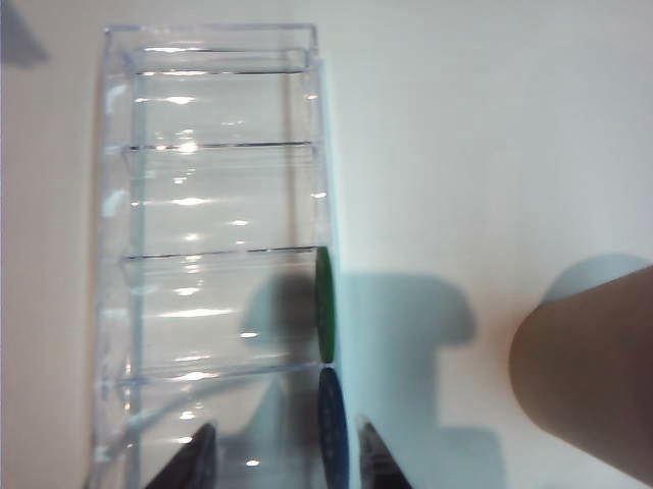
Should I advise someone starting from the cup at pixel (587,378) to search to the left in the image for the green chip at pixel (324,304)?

Yes

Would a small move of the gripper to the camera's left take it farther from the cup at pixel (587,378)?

Yes

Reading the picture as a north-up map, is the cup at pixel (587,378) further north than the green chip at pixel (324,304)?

No

